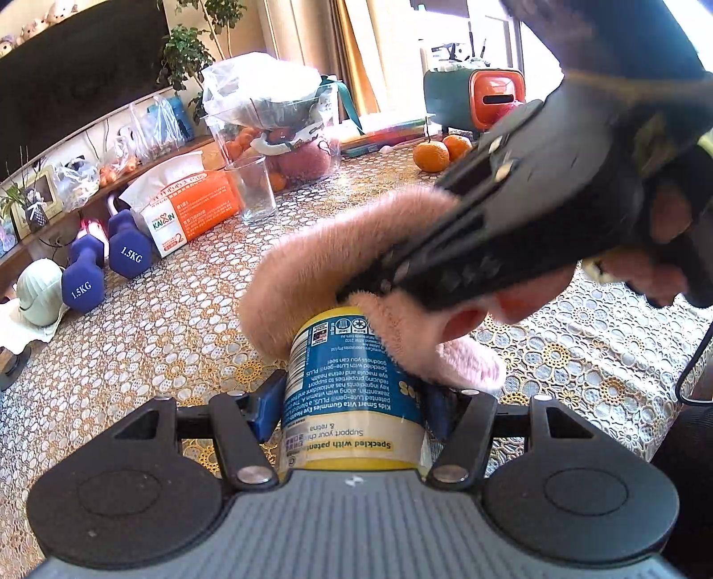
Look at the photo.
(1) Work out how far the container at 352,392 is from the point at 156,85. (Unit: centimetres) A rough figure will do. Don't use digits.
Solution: one hundred eighty-four centimetres
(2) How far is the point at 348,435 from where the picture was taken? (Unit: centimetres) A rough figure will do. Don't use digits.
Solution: ten centimetres
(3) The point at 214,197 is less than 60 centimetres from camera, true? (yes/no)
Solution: yes
